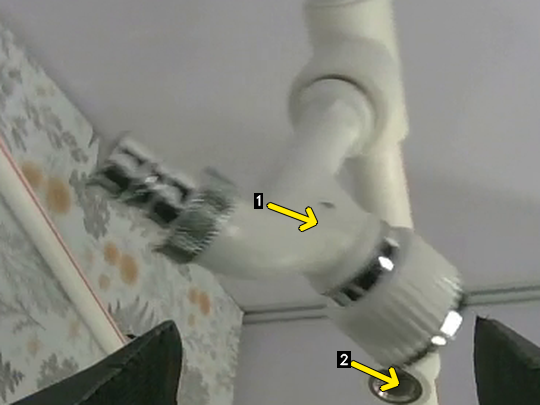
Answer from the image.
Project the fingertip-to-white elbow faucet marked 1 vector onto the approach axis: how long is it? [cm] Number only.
2.8
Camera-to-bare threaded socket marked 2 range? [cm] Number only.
29.4
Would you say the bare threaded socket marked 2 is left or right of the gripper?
right
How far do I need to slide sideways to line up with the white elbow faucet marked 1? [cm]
left 0.4
